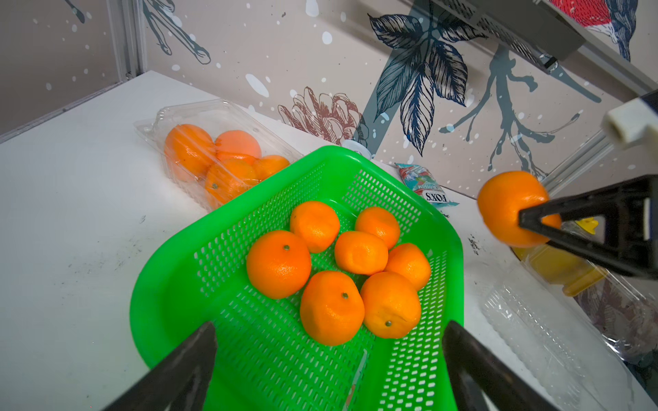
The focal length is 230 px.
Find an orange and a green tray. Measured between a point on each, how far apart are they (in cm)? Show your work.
Orange: pixel (332, 304), depth ≈ 24.6 cm
Green tray: pixel (275, 370), depth ≈ 23.7 cm
Difference across the image ≈ 8.4 cm
Depth difference = 24.6 − 23.7 = 0.9 cm
Total distance = √(difference across the image² + depth difference²) = √(8.4² + 0.9²) = 8.4 cm
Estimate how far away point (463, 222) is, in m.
0.622
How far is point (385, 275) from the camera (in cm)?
29.3
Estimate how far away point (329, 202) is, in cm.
44.6
